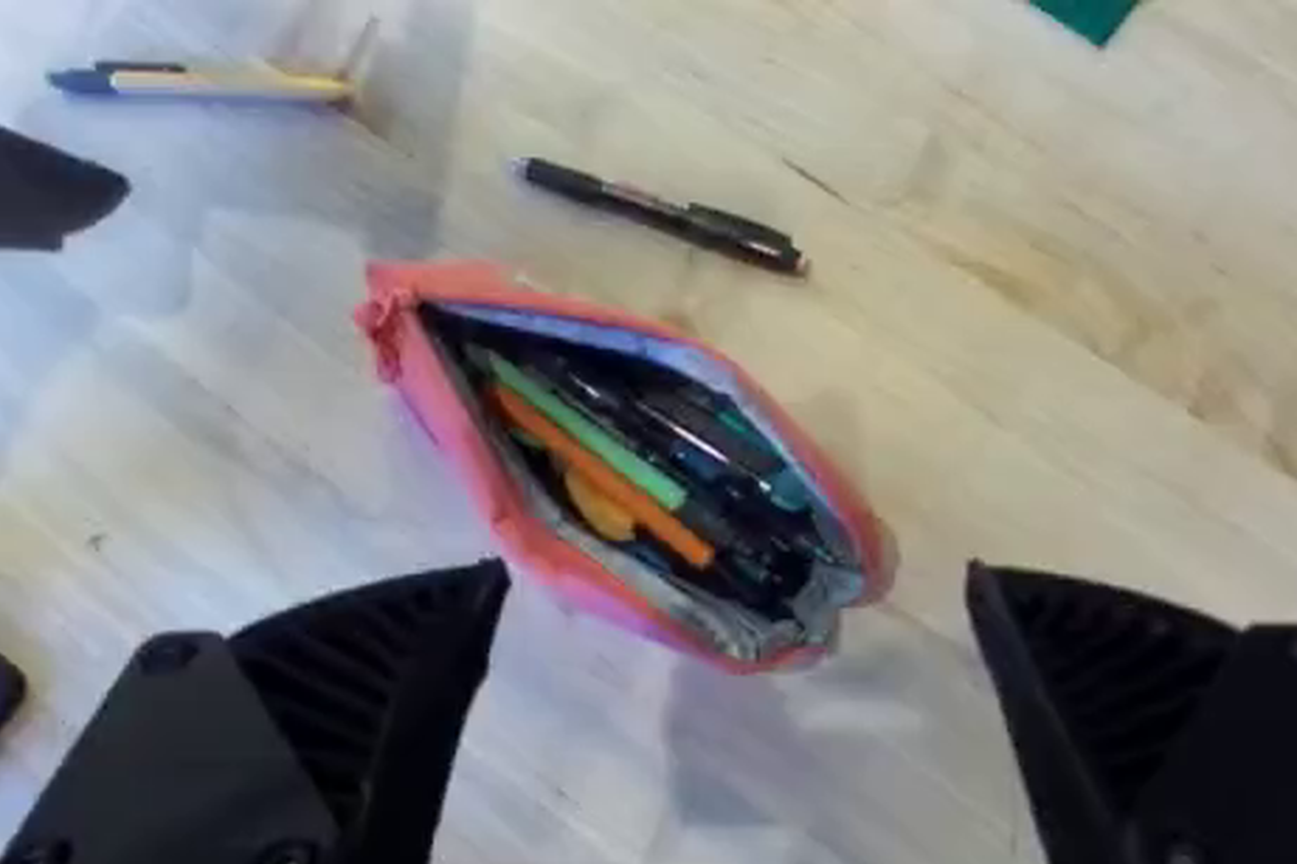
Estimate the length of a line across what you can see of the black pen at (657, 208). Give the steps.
Physical size ≈ 13.5 cm
Opposite edges: (520, 160), (809, 262)
Apparent size = √((809 − 520)² + (262 − 160)²) = 306 px
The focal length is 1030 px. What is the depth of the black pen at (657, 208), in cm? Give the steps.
Distance from the camera = focal length × physical size ÷ apparent size = 1030 × 13.5 ÷ 306 = 45.4 cm
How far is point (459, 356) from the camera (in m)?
0.40
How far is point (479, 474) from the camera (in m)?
0.36
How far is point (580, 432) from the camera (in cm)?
40.2
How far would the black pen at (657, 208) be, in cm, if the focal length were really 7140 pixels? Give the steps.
Distance from the camera = focal length × physical size ÷ apparent size = 7140 × 13.5 ÷ 306 = 315.0 cm
